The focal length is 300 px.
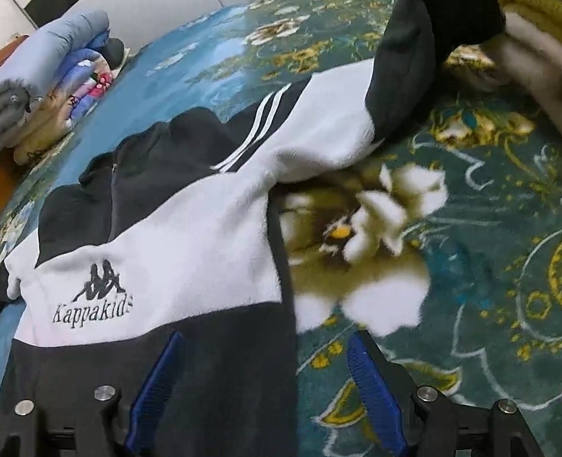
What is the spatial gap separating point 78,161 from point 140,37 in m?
1.330

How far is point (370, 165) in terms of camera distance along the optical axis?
0.226m

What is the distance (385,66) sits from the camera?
0.670 feet

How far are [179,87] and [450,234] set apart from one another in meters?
0.587

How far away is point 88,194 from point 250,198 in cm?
28.3

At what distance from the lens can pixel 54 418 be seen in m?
0.053

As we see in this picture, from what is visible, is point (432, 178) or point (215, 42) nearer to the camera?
point (432, 178)

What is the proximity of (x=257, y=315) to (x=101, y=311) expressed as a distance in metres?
0.168

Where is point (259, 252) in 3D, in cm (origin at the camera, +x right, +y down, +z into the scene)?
(-1.4, 1.6, 19.4)

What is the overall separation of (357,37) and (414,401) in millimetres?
491

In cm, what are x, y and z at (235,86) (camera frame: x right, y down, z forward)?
(-6.8, -22.6, 43.0)

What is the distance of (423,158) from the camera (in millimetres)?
210

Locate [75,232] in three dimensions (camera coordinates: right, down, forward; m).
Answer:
(-0.265, 0.000, 0.319)

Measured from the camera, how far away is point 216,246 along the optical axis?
0.672 feet

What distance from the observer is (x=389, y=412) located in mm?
67

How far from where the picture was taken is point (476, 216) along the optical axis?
0.166 meters

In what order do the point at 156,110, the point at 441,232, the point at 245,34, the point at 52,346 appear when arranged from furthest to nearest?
the point at 245,34
the point at 156,110
the point at 52,346
the point at 441,232

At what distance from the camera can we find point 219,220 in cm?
21.3

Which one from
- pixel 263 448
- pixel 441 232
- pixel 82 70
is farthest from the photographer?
pixel 82 70

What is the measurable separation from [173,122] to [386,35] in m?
0.268

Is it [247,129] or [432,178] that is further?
[247,129]

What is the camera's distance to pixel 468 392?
0.370 ft

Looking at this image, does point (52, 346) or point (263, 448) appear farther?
point (52, 346)
